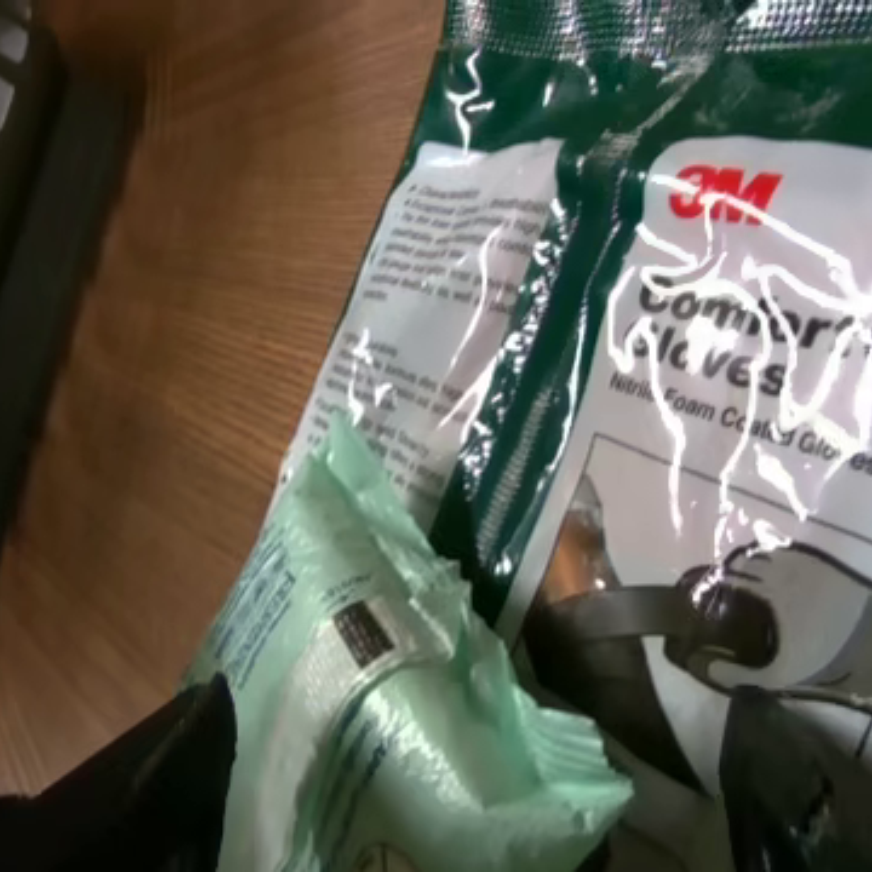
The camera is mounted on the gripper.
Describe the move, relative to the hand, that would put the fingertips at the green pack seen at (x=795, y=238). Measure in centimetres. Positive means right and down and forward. +4.1, -5.2, +3.2
